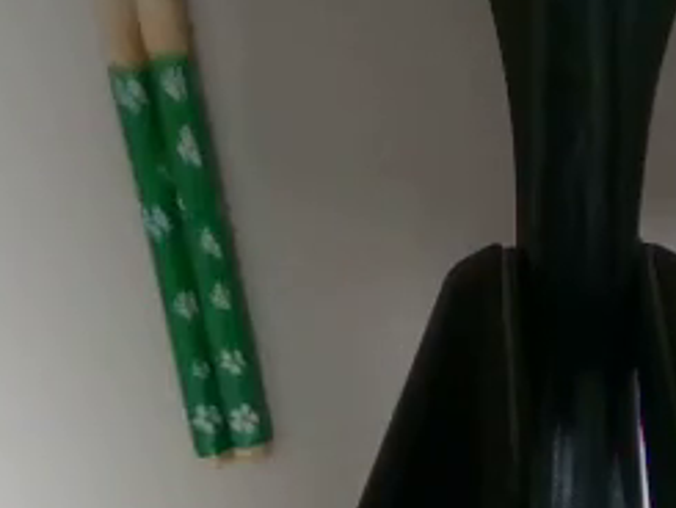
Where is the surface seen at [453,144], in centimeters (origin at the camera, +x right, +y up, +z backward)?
(2.1, 2.0, -16.4)

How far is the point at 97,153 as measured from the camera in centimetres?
18.0

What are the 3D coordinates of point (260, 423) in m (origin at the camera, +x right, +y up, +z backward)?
(-0.014, -0.033, -0.181)

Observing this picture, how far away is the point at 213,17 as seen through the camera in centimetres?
16.9

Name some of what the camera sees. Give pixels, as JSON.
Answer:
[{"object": "black utensil", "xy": [586, 51]}]

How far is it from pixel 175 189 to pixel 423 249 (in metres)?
0.046

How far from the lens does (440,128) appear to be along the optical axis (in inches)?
6.43

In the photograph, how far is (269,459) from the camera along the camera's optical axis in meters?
0.188

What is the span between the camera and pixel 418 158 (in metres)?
0.166

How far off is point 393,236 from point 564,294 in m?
0.066

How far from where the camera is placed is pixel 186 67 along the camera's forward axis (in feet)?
0.552

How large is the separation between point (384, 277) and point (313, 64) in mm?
41

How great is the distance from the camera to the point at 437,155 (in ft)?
0.541

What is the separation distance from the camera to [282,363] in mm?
182
